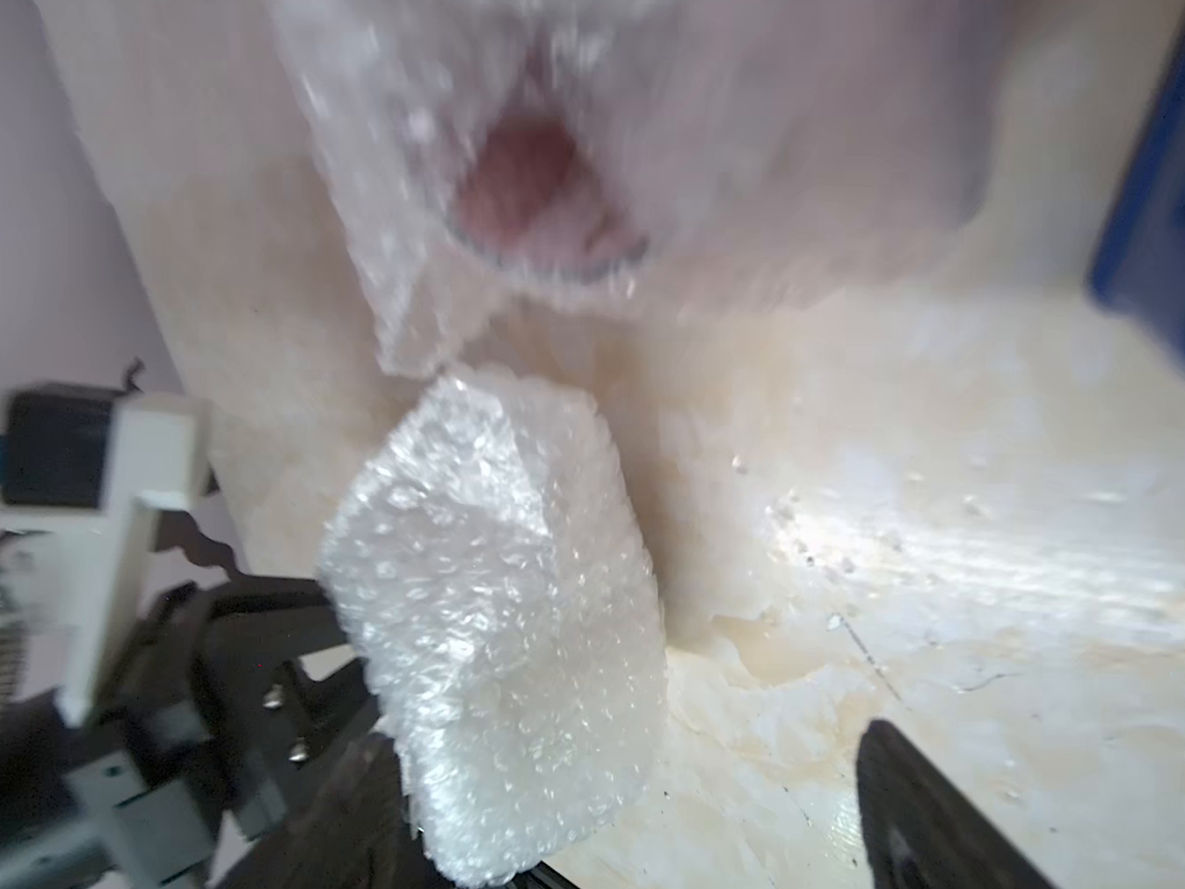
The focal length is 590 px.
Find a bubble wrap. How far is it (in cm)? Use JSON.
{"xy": [487, 576], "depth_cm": 15.3}
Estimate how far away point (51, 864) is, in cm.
17.3
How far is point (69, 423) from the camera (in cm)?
17.1
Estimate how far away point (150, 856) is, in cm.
16.4
